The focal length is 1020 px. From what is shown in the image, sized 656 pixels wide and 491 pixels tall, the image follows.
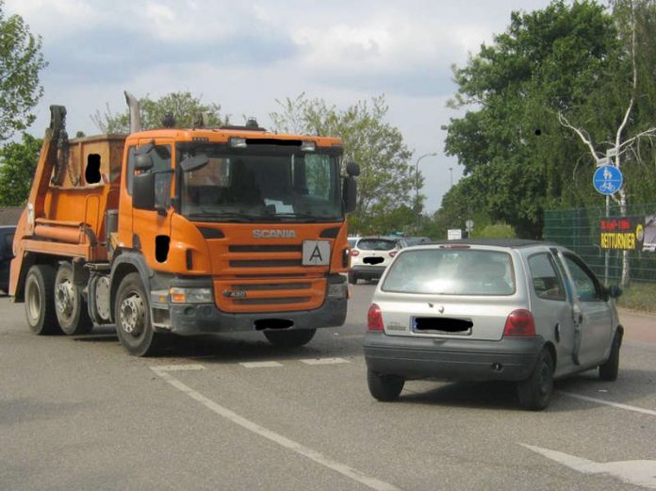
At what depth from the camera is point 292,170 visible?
517 inches

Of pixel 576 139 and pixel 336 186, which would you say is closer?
pixel 336 186

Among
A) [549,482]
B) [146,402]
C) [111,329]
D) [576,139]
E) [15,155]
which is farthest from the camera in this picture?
[15,155]

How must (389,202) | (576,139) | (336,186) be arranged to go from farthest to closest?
(389,202)
(576,139)
(336,186)

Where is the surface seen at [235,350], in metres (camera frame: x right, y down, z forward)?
(-1.31, 1.48, 14.45)

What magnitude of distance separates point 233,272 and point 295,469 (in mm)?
5837

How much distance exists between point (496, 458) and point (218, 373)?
526cm

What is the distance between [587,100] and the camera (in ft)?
130

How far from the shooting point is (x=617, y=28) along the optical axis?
37.9 metres

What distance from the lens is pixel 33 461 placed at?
730 centimetres

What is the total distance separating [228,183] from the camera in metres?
12.7

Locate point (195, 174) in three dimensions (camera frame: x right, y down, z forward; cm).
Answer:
(-161, -86, 1248)

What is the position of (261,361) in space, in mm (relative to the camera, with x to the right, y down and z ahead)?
(-851, 1485, 13125)

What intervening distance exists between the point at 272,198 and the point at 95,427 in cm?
504

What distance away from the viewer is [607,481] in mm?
6637

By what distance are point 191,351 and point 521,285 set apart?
6.33 meters

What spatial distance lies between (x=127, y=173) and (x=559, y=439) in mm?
7505

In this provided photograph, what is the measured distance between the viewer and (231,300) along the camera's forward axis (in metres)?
12.6

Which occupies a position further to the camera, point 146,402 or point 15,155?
point 15,155

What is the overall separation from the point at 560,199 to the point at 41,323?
30.5m

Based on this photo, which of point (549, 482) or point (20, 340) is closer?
point (549, 482)

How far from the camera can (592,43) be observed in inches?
1869

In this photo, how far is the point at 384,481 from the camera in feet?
21.7
